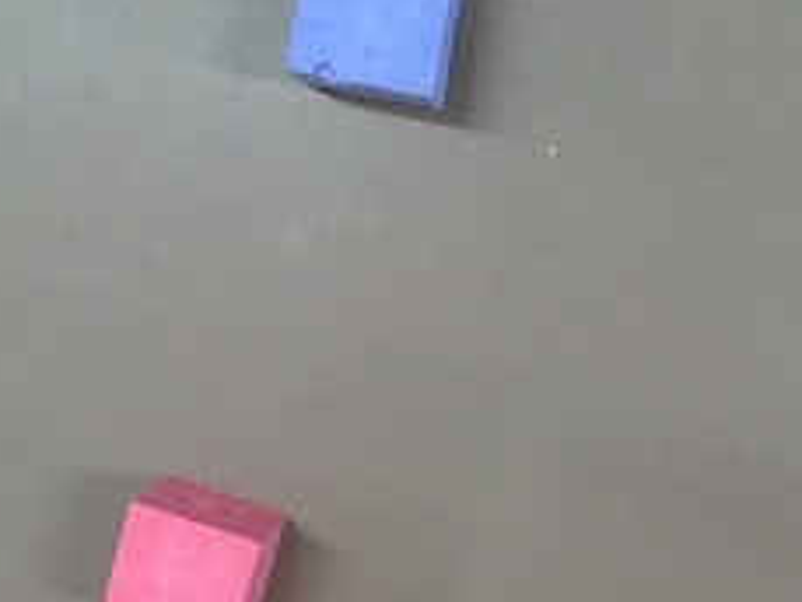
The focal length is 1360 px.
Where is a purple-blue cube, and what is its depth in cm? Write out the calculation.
Position in the image: (372, 29)
Opposite edges: (299, 2), (451, 26)
Apparent size = √((451 − 299)² + (26 − 2)²) = 154 px
Physical size ≈ 6.2 cm
Depth = focal length × physical size ÷ apparent size = 1360 × 6.2 ÷ 154 = 54.8 cm
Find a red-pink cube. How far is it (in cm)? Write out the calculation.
Position in the image: (194, 554)
Opposite edges: (121, 547), (262, 591)
Apparent size = √((262 − 121)² + (591 − 547)²) = 148 px
Physical size ≈ 6.4 cm
Depth = focal length × physical size ÷ apparent size = 1360 × 6.4 ÷ 148 = 58.8 cm
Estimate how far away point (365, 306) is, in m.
0.621
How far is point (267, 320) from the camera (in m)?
0.625
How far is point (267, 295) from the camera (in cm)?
62.2
